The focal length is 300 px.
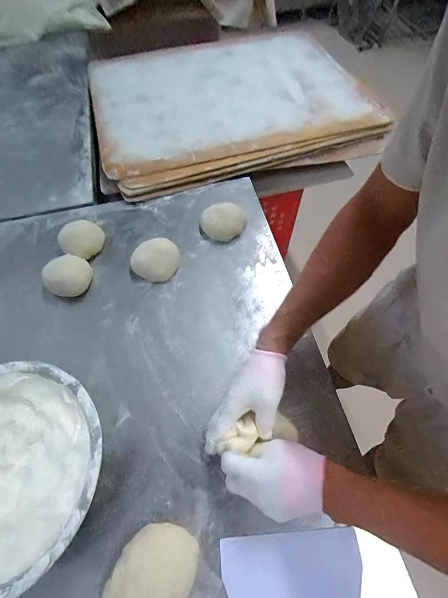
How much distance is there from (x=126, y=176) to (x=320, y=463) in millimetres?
729

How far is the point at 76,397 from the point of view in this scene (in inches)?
17.89

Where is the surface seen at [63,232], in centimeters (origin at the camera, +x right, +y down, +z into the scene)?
(-35.9, -14.9, 67.1)

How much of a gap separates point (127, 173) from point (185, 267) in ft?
1.003

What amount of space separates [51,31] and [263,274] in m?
1.478

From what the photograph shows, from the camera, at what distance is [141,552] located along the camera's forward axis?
41.1 cm

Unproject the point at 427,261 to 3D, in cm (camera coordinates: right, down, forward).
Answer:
(22.5, -4.1, 33.0)

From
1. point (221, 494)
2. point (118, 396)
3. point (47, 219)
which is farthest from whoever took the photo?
point (47, 219)

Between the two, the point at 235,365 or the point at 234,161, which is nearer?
the point at 235,365

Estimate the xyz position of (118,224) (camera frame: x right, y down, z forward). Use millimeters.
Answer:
(-255, -181, 725)

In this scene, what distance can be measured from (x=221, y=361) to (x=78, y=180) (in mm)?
641

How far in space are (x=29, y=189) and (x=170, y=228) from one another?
0.395 m

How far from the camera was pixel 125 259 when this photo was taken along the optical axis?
26.50 inches

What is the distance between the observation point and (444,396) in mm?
503

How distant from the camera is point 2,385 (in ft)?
1.567

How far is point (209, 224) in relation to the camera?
666mm

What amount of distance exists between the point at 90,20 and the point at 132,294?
169.3 cm

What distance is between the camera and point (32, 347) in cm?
57.6

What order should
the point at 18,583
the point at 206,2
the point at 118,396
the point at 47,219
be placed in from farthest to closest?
the point at 206,2
the point at 47,219
the point at 118,396
the point at 18,583

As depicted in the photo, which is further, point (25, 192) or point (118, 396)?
point (25, 192)

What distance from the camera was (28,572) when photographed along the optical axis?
358mm

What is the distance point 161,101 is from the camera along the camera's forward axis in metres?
0.828
